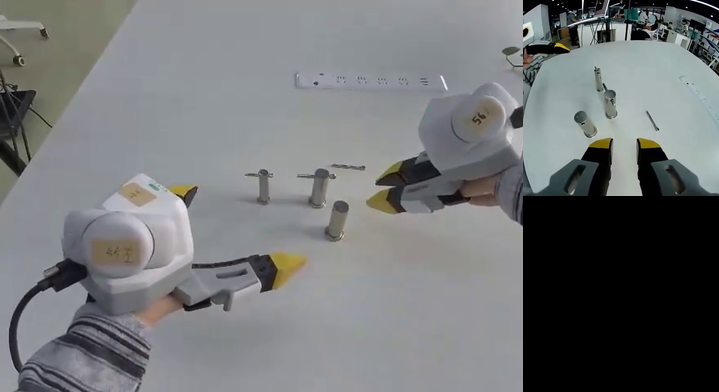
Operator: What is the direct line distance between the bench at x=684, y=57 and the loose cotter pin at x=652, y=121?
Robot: 22.5 in
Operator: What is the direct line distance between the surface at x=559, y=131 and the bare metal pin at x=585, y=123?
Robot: 4.0 in
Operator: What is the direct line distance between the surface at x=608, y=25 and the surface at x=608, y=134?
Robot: 33.1 in
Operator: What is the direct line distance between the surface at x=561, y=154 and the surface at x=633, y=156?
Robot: 5.7 in
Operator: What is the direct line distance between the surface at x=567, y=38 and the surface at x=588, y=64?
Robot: 196.1 in
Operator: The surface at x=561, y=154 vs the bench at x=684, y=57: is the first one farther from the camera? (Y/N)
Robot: N
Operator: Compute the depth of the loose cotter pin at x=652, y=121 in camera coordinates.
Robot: 7.5 in
